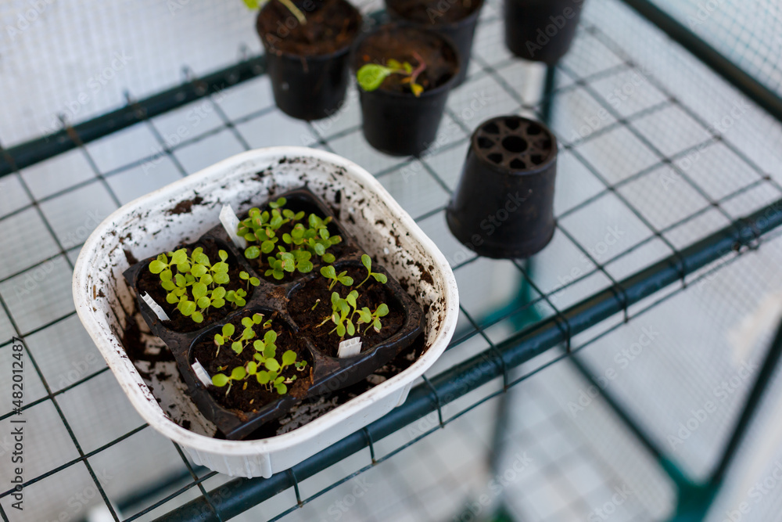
Input: Estimate the distance from the camera to the plastic pot with drainage holes at <506, 189>. In centimetres, please. Format: JSON
Output: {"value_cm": 60.5}
Input: is the point at <297, 19> further away than 30 cm from cam
Format: JSON
Output: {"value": true}
Input: Give the depth of the dirty white container relative to the camera. In centimetres, please. Format: JSON
Output: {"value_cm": 59.6}
Input: Find the distance between the plastic pot with drainage holes at <506, 189> and the dirty white container at <202, 215>. In centimetres, please. Format: JSON
Output: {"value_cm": 17.7}
Input: For this image, determine the depth of the point at <206, 329>. In centimetres, please. Format: JSON
Output: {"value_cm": 54.0}
Input: depth from camera for the point at <213, 237>
In centimetres, please. Format: JSON
Output: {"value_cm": 58.3}
Input: Distance, the point at <213, 237> to the point at <265, 190> in centimetres? Format: JSON
Output: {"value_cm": 4.6}
Input: Judge whether the point at <265, 190> lies more than 25 cm away from the camera. Format: JSON
Output: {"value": true}
